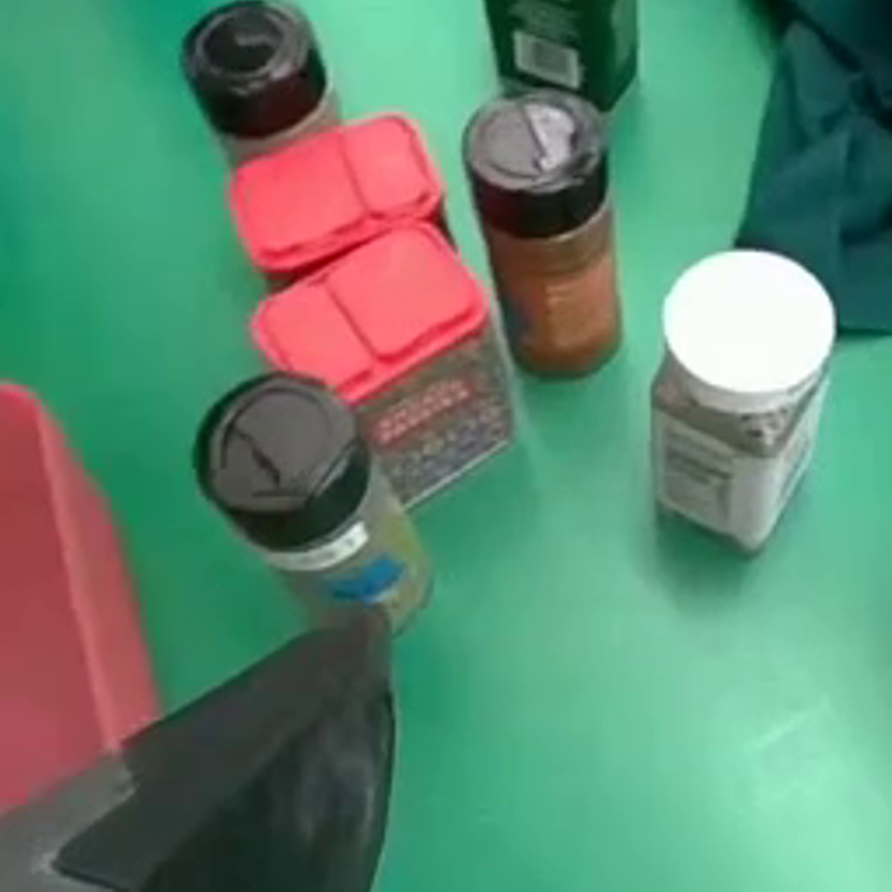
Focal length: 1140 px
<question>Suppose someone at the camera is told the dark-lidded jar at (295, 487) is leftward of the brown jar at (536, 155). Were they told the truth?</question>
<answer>Yes</answer>
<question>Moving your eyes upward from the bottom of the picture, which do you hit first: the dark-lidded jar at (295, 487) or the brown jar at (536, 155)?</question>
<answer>The dark-lidded jar</answer>
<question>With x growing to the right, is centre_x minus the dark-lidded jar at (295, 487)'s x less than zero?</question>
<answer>No</answer>
